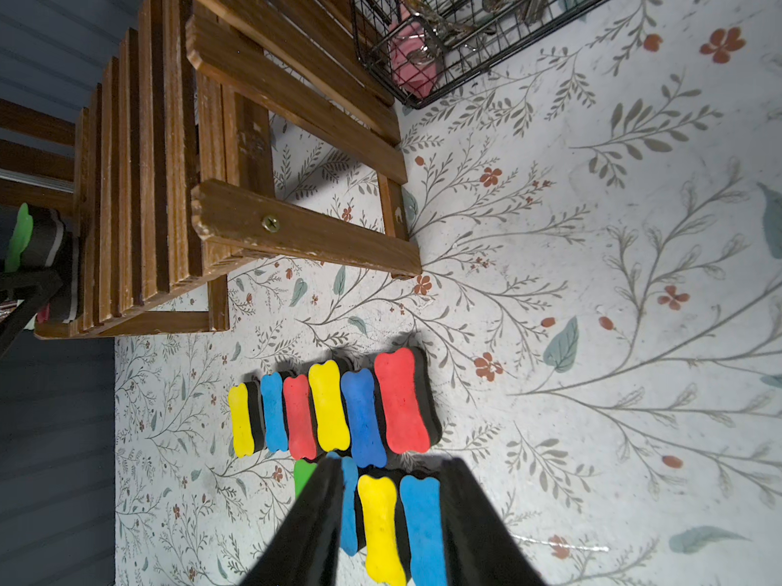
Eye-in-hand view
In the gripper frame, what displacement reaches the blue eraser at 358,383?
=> 1.2 inches left, then 3.9 inches down, then 5.8 inches forward
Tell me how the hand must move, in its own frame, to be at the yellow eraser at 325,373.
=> 2.5 inches left, then 4.3 inches down, then 6.7 inches forward
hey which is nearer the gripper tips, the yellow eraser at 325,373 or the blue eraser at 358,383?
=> blue eraser
